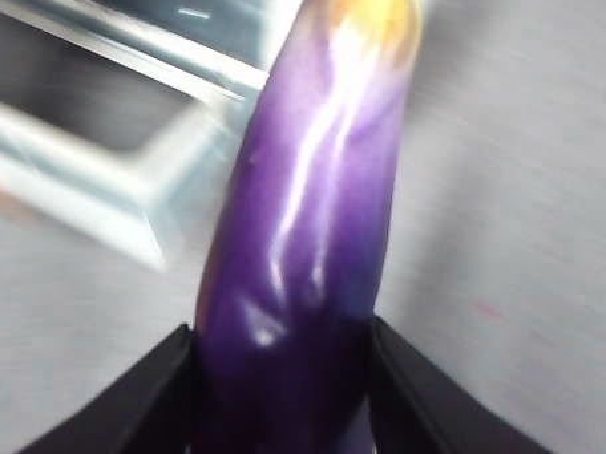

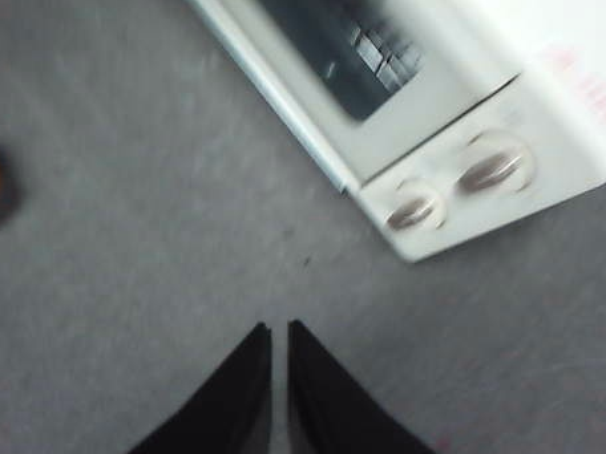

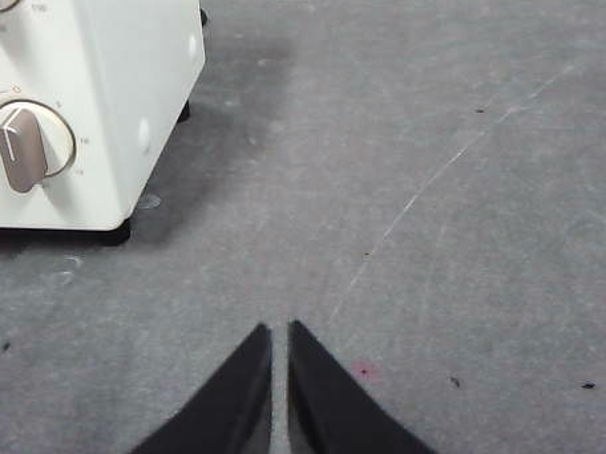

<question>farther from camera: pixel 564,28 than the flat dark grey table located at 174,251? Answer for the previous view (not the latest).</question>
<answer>No.</answer>
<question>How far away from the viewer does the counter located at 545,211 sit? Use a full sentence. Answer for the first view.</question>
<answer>Measured from the camera, the counter located at 545,211 is 44.0 centimeters away.</answer>
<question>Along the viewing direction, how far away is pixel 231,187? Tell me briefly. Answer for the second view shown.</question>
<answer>Pixel 231,187 appears at a camera distance of 42.9 centimeters.</answer>
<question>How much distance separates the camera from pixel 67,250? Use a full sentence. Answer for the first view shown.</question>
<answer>The distance between the camera and pixel 67,250 comes out to 37.7 centimeters.</answer>
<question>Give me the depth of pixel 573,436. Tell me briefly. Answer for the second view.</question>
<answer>The depth of pixel 573,436 is 48.2 centimeters.</answer>
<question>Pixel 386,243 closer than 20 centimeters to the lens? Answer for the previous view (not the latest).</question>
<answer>No.</answer>
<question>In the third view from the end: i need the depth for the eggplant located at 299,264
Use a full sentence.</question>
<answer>The estimated depth of the eggplant located at 299,264 from the camera is 9.8 centimeters.</answer>
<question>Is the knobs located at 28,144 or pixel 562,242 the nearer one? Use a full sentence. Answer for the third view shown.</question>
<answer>In the depth comparison of the knobs located at 28,144 and pixel 562,242, the closer one is the knobs located at 28,144.</answer>
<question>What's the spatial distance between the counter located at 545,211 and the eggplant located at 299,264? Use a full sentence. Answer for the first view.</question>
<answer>The 3D distance between the counter located at 545,211 and the eggplant located at 299,264 comes to 38.4 centimeters.</answer>
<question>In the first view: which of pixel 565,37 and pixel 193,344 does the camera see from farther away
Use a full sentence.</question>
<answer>Between pixel 565,37 and pixel 193,344, the object deeper in the scene is pixel 565,37.</answer>
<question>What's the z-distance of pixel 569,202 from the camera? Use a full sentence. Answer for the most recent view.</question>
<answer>From the look of it, pixel 569,202 is 35.2 centimeters from the camera.</answer>
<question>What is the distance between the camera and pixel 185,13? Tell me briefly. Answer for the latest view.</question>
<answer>The camera is separated from pixel 185,13 by 38.1 centimeters.</answer>
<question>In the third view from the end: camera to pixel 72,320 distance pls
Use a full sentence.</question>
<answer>From the look of it, pixel 72,320 is 36.0 centimeters from the camera.</answer>
